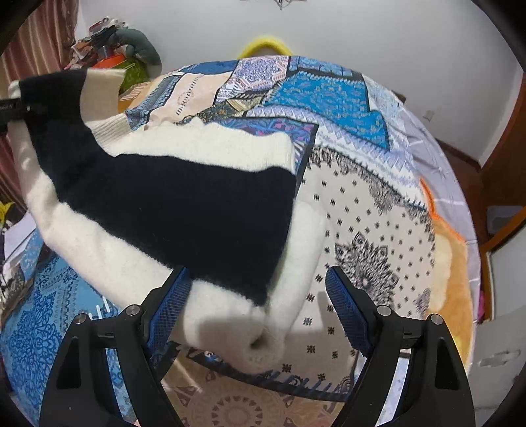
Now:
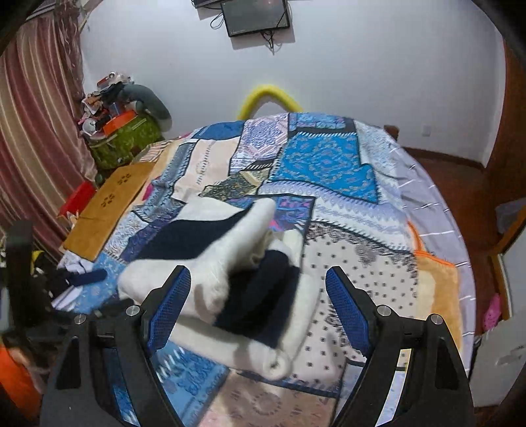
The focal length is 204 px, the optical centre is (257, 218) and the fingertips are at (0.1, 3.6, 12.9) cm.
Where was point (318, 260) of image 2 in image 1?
[322, 190]
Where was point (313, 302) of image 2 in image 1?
[317, 245]
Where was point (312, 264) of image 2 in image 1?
[315, 194]
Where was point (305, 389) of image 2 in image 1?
[303, 392]
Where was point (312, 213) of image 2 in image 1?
[315, 139]
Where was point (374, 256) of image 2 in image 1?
[390, 203]
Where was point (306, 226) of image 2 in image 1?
[308, 149]
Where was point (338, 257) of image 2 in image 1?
[348, 192]
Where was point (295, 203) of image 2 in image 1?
[292, 127]
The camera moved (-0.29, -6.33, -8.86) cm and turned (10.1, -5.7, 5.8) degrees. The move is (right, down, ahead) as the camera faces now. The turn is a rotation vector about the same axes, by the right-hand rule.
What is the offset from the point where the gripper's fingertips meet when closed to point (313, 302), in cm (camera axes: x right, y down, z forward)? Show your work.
Match in image 1: (317, 245)
Lens distortion: too large to triangulate
Estimated depth: about 23.4 cm
Right of the camera: about 7.1 cm
Down from the camera: about 10.6 cm
Offset = (right, down, depth) - fingertips = (7.1, 10.6, 23.4) - (0.1, 3.6, 12.9) = (7.0, 7.0, 10.5) cm
Between the fingers? no
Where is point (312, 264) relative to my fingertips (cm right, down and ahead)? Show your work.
Match in image 1: (315, 194)
Lens distortion: too large to triangulate
Estimated depth: about 28.5 cm
Right of the camera: about 8.1 cm
Down from the camera: about 6.8 cm
Offset = (right, down, depth) - fingertips = (8.1, 6.8, 28.5) - (0.1, 3.6, 12.9) = (8.0, 3.2, 15.6) cm
Between the fingers? no
